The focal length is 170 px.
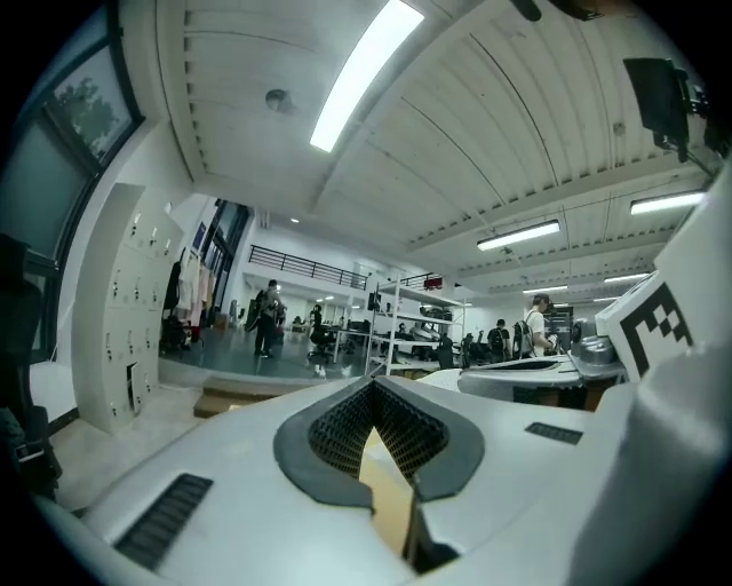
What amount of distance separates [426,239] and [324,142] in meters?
2.283

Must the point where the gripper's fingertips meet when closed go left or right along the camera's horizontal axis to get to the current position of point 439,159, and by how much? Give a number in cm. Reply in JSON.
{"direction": "right", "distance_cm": 70.0}

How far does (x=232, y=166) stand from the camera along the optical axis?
1577mm

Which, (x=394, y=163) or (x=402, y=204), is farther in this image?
(x=402, y=204)

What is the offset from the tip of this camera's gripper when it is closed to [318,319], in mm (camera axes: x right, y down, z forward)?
(-1105, 554, 3564)

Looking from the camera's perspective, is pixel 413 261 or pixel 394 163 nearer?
pixel 394 163

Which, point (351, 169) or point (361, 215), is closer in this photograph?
point (351, 169)

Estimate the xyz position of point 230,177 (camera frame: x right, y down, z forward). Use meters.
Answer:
(-1.934, -1.603, 1.769)

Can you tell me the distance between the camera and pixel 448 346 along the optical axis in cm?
234.0

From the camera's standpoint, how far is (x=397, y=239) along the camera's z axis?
3.166 metres

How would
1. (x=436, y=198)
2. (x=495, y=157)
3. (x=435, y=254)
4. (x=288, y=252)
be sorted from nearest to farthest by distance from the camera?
(x=495, y=157) → (x=436, y=198) → (x=435, y=254) → (x=288, y=252)

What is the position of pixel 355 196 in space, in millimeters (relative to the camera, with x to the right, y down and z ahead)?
(-182, -1293, 2145)

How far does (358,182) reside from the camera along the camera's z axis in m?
1.895

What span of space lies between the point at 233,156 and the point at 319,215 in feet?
4.666

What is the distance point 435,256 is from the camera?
360.3 cm

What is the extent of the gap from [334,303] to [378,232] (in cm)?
322.9

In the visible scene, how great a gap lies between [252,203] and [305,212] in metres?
0.784

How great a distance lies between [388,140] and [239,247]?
19.094ft

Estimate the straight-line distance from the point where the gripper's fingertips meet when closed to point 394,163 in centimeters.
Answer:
203.0

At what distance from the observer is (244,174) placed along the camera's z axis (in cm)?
174.4

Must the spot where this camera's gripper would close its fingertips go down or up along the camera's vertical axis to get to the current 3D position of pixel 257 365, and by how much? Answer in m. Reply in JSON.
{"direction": "down", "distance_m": 1.112}

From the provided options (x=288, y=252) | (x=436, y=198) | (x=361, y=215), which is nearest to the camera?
(x=436, y=198)

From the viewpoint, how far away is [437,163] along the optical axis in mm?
1447

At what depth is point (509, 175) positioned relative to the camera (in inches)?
51.75

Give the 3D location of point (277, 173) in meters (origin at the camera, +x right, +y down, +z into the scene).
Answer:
(-1.144, -1.493, 1.769)

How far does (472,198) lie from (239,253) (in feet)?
21.094

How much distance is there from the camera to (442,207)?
6.878ft
